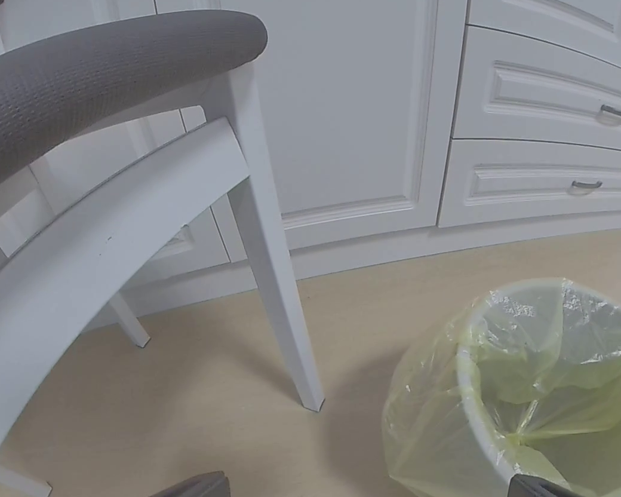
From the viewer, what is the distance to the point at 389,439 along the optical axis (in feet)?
0.74

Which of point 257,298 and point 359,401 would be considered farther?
point 257,298

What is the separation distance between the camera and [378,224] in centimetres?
57.9

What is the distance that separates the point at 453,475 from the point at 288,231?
46.2 cm

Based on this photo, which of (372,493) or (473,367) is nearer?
(473,367)

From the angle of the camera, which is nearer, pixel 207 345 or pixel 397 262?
pixel 207 345

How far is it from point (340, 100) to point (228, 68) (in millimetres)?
336

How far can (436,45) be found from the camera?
0.40m

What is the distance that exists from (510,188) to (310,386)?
54.8 centimetres

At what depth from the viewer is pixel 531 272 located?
58.4 cm

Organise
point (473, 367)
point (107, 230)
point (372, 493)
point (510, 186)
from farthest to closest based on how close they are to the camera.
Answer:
point (510, 186)
point (372, 493)
point (473, 367)
point (107, 230)

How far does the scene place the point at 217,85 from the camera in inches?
6.63

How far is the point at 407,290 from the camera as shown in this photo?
581 mm

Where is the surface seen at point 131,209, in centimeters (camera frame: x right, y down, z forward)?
(-7.7, -1.9, 13.0)

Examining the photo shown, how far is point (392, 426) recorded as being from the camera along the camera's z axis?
8.93 inches

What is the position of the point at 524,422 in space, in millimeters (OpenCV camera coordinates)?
(229, 179, 245)

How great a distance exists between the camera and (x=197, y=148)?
0.16 metres

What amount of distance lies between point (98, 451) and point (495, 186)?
863 millimetres

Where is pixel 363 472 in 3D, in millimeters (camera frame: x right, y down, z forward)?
(60, 284, 323)

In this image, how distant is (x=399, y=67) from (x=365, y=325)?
41.2 cm

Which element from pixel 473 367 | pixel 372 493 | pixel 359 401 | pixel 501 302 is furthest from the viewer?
pixel 359 401

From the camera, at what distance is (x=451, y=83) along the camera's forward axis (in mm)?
436

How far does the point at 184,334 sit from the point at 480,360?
53.0cm
